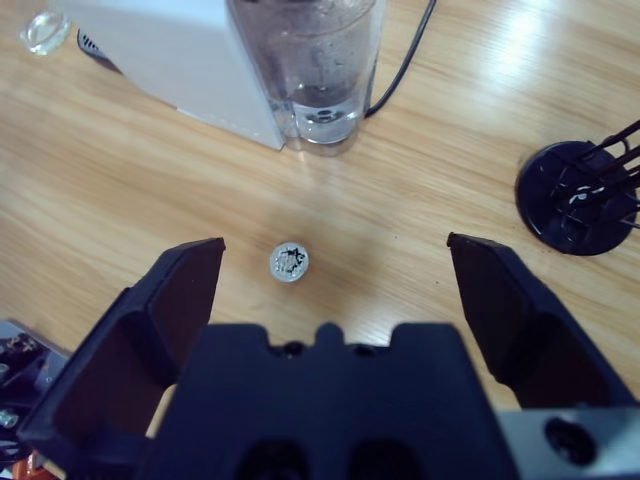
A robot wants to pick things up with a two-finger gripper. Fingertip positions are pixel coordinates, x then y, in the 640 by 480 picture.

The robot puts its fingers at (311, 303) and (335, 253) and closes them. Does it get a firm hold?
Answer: No

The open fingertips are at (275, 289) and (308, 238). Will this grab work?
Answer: Yes

